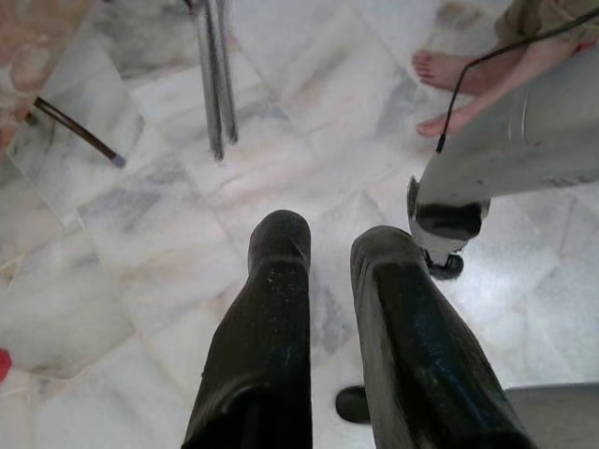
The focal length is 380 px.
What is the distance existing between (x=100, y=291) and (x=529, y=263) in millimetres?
992

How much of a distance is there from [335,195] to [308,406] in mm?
834

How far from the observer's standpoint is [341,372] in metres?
0.785

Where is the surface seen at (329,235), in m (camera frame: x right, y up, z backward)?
(0.066, -0.026, -0.863)

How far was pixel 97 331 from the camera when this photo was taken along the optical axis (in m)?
0.842

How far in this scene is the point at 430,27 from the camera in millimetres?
1000

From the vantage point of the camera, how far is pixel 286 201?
2.917 feet

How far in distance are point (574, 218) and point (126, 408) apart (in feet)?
3.623

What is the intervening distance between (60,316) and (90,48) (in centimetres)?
70.9

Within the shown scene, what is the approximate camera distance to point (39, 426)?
80.0 cm

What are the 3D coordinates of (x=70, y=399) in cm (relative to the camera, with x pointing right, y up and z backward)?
(-49.3, -37.8, -80.9)

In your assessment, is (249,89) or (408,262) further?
(249,89)

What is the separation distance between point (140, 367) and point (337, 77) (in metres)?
0.830

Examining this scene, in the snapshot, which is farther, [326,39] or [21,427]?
[326,39]

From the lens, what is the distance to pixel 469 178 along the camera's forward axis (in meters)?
0.372

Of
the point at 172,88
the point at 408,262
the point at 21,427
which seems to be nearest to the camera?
the point at 408,262

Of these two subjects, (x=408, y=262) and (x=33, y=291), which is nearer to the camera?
(x=408, y=262)

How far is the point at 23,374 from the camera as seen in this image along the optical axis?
0.832 m

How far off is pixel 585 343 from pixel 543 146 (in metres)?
0.766

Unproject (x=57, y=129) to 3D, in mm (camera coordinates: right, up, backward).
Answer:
(-625, 242, -969)

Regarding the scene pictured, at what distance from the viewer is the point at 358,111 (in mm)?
944

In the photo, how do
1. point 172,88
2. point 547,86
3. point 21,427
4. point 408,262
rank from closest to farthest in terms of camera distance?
point 408,262 < point 547,86 < point 21,427 < point 172,88

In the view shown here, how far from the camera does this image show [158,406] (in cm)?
79.2
